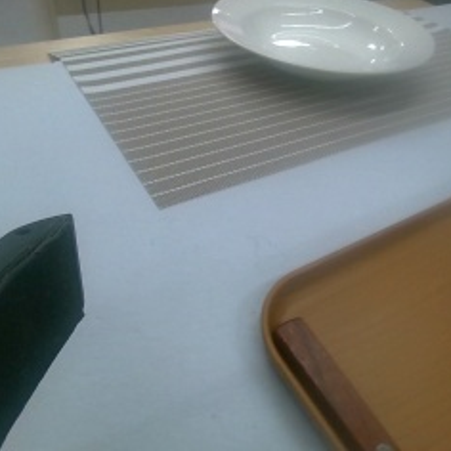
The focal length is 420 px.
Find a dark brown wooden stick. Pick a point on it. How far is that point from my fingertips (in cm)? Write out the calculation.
Where the fingertips would meet: at (278, 245), depth: about 11.2 cm
Dark brown wooden stick: at (335, 402), depth: about 16.0 cm
Ahead = object depth - fingertip depth = 16.0 - 11.2 = 4.8 cm
Right of the fingertips: about 2.7 cm
Down from the fingertips: about 6.4 cm
Total distance = sqrt(ahead^2 + right^2 + down^2) = sqrt(4.8^2 + 2.7^2 + 6.4^2) = 8.4 cm
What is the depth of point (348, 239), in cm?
24.3
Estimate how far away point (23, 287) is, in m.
0.068
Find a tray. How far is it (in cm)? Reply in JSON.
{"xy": [444, 377], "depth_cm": 18.4}
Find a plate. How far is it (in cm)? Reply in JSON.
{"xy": [329, 35], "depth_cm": 44.6}
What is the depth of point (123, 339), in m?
0.187
